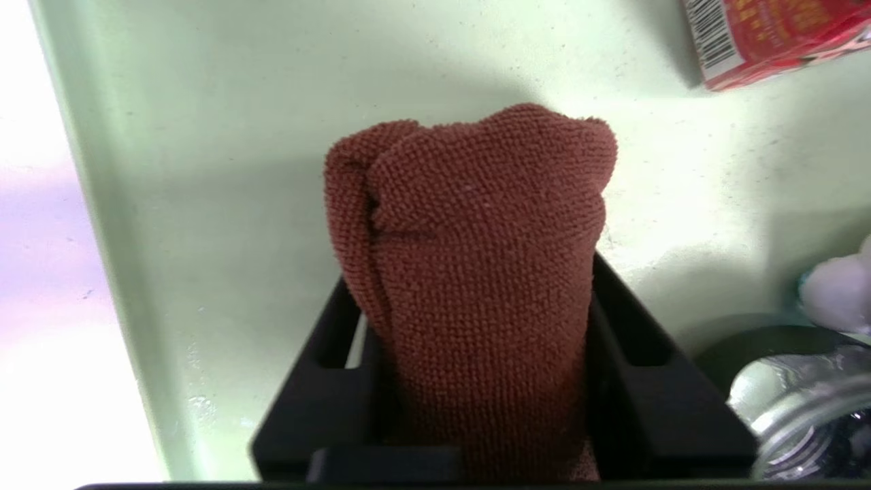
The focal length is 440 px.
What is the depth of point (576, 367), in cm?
9.4
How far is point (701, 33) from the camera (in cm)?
12.1
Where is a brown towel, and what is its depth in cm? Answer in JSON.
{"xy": [477, 238], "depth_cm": 8.3}
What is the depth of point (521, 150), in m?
0.084
